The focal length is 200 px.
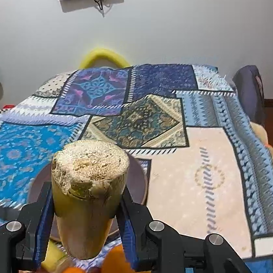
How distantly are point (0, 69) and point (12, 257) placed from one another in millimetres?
1718

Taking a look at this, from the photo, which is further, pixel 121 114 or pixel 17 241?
pixel 121 114

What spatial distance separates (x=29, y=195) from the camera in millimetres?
293

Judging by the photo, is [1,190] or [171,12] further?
[171,12]

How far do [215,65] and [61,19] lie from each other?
1128 mm

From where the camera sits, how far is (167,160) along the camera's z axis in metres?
0.368

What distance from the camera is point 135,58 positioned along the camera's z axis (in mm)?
1333

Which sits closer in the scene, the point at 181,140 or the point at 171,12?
the point at 181,140

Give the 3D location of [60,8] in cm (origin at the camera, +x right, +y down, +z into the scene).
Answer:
(-44.9, -87.0, 108.1)

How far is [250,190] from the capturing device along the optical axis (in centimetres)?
29.5

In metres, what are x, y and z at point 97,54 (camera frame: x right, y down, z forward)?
(-0.242, -0.563, 1.283)

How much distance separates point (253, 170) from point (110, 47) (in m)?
1.222

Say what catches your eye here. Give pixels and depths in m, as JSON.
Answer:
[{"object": "plate", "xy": [137, 180], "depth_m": 0.311}]

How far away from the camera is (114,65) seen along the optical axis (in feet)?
4.404

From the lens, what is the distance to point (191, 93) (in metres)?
0.535

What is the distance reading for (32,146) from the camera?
41.8cm

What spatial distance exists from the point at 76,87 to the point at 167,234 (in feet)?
1.927

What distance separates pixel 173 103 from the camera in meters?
0.511
